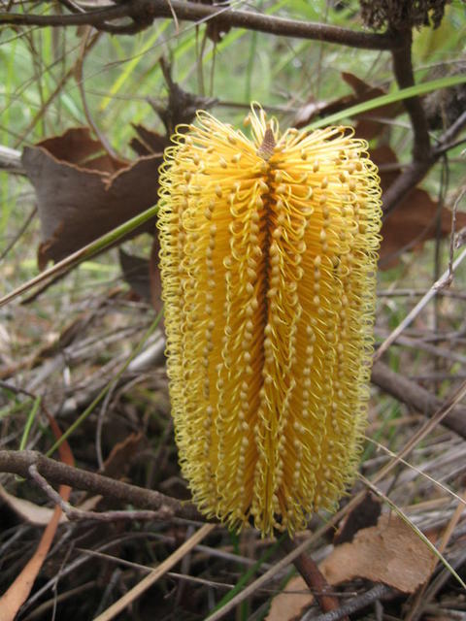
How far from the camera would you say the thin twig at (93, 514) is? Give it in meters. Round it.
Around 0.27 meters.
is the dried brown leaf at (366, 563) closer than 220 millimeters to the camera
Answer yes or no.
No.
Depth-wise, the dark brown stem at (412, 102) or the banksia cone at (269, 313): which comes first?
The banksia cone.
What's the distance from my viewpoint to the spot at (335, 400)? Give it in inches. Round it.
Around 12 inches.
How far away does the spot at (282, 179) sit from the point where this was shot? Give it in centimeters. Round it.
Around 28 centimeters.
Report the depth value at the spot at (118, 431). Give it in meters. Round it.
Around 0.41 meters.
